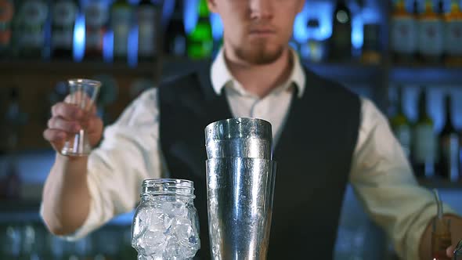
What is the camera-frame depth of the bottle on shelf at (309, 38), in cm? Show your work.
Edge pixels: (311, 16), (311, 61)
True size parallel to the image plane ≈ 18.5 cm
Apparent size = 61 - 16 = 45 px
Focal length ≈ 620 px
Distance from the camera = focal length × true size / apparent size = 620 × 18.5 / 45 = 254.9 cm
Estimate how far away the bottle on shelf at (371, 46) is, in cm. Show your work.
Edge pixels: (371, 23), (371, 64)
True size parallel to the image plane ≈ 16.4 cm
Apparent size = 64 - 23 = 41 px
Distance from the camera = focal length × true size / apparent size = 620 × 16.4 / 41 = 248.0 cm
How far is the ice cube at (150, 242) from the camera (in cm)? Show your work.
Edge pixels: (132, 245), (164, 245)
True size parallel to the image plane ≈ 3.0 cm
Apparent size = 164 - 132 = 32 px
Distance from the camera = focal length × true size / apparent size = 620 × 3.0 / 32 = 58.1 cm
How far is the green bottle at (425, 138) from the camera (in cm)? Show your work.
Edge pixels: (424, 87), (424, 177)
True size parallel to the image plane ≈ 35.6 cm
Apparent size = 177 - 87 = 90 px
Distance from the camera = focal length × true size / apparent size = 620 × 35.6 / 90 = 245.2 cm
